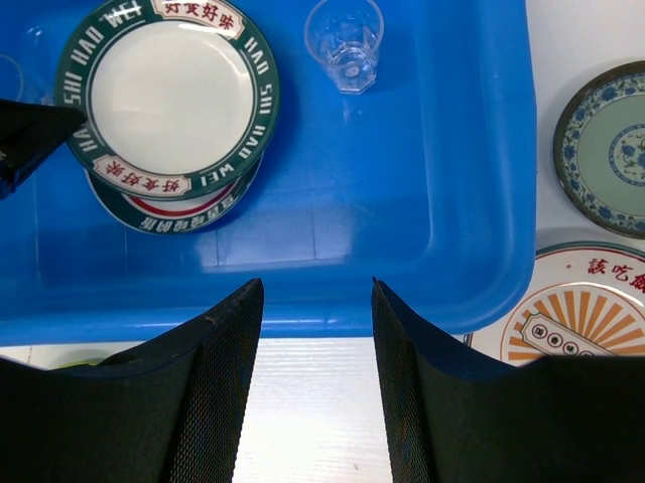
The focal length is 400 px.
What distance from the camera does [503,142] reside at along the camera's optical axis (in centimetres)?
22.2

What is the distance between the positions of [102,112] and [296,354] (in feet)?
0.953

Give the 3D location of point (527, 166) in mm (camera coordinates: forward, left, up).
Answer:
(219, -109, 40)

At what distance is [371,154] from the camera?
37.6 centimetres

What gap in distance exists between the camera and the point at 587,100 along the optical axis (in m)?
0.342

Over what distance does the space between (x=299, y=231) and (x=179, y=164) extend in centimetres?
12.9

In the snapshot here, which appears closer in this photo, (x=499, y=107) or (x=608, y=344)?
(x=499, y=107)

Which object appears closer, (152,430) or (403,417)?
(152,430)

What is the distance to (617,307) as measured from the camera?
334mm

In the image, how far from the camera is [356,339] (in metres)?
0.372

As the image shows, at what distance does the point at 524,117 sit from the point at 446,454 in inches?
8.22

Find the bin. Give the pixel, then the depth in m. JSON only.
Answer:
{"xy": [443, 151], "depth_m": 0.349}

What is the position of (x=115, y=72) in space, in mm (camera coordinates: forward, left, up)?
(364, 201, 154)

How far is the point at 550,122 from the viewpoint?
353 millimetres

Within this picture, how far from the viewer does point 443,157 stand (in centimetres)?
34.9

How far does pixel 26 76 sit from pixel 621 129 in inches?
23.47

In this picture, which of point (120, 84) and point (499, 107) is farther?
point (120, 84)

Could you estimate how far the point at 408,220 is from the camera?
14.39 inches
